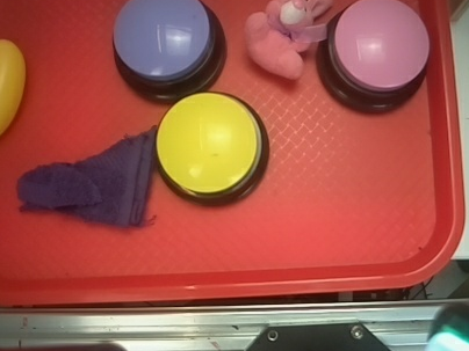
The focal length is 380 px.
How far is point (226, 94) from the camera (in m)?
0.270
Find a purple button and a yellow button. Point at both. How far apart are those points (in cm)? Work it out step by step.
Purple button: at (165, 29), depth ≈ 25.9 cm
Yellow button: at (210, 144), depth ≈ 25.9 cm
Gap across the image ≈ 8.7 cm
Depth gap = 25.9 − 25.9 = 0.0 cm
Straight-line distance = √(gap across the image² + depth gap²) = √(8.7² + 0.0²) = 8.7 cm
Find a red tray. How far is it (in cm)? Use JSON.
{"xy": [317, 235], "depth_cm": 29.4}
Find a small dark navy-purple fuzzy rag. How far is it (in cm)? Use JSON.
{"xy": [92, 187], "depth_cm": 27.3}
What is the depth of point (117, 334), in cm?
27.4
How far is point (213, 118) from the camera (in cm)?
26.0
